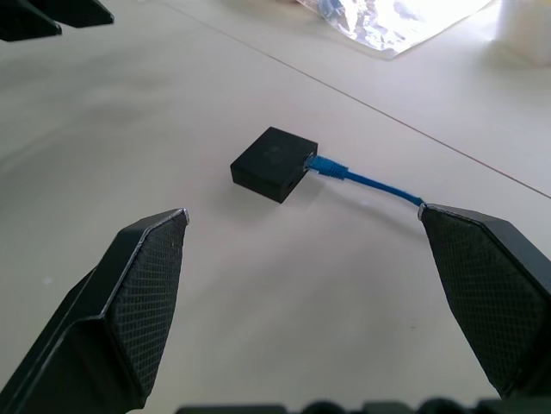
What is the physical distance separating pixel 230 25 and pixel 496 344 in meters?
0.460

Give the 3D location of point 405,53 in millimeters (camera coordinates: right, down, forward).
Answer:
(141, -160, 351)

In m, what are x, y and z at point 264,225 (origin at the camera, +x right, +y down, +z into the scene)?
(-0.004, 0.012, 0.216)

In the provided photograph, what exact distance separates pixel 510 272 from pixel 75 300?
3.24 inches

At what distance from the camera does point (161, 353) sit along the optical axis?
7.5 centimetres

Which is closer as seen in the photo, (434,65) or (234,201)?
(234,201)

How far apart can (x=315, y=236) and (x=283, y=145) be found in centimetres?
7.5

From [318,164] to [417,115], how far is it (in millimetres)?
109

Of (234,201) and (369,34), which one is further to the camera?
(369,34)

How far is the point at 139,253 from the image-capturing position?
0.233 ft

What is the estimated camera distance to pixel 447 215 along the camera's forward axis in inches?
3.48

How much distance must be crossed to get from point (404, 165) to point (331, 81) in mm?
132

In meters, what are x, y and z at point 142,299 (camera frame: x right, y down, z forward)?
(-0.026, 0.019, 0.069)

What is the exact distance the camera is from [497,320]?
69 mm

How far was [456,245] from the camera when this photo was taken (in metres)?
0.084

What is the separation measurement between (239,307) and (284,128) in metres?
0.162

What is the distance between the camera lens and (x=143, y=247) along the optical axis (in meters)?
0.072

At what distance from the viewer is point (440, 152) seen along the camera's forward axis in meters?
0.250

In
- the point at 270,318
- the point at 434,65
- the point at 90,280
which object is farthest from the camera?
the point at 434,65

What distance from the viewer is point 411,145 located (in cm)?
25.7

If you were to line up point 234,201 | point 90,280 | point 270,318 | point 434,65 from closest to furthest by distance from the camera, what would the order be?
1. point 90,280
2. point 270,318
3. point 234,201
4. point 434,65

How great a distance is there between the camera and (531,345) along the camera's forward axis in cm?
6.0

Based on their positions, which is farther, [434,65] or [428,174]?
[434,65]
